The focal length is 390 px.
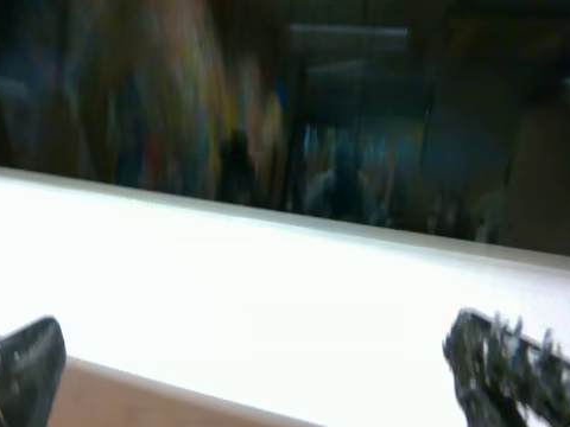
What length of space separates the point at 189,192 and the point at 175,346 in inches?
12.40

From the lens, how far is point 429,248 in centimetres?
67.2

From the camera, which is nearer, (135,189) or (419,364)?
(419,364)

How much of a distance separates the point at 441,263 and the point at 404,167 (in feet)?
0.576

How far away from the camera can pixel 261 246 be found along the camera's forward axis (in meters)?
0.717

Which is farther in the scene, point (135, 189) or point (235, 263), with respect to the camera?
point (135, 189)

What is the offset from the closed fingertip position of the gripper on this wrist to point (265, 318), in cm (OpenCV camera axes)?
(-2.9, 16.3, 63.2)

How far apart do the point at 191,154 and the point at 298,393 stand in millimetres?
506

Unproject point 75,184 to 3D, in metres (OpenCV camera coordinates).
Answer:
(-0.460, -0.064, 0.802)

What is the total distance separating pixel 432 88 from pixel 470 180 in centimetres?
17.1

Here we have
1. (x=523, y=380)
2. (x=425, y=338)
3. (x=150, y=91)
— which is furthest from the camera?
(x=150, y=91)

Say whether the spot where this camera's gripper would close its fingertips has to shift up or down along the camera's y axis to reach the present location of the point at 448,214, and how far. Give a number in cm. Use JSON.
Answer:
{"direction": "up", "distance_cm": 3.4}

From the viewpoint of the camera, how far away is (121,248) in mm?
764

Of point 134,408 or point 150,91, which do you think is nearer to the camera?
point 134,408

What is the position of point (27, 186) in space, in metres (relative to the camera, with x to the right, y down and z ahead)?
(-0.567, -0.059, 0.795)

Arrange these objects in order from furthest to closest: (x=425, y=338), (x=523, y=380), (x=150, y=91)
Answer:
(x=150, y=91)
(x=425, y=338)
(x=523, y=380)

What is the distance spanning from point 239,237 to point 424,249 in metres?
0.324

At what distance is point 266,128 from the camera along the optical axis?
2.411 ft

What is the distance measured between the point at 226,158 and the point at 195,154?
0.216 feet

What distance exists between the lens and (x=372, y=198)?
0.717 metres

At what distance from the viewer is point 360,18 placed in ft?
2.261

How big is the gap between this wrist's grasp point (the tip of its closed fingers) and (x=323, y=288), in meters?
0.623

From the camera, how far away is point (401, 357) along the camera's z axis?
69.3cm

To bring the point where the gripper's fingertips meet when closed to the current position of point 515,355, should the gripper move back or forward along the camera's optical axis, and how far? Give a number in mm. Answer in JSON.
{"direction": "back", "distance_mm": 20}

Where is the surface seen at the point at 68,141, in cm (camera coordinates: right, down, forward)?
(-48.0, -15.9, 80.8)

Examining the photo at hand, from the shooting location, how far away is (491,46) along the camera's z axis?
0.663 metres

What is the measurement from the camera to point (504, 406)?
7.4cm
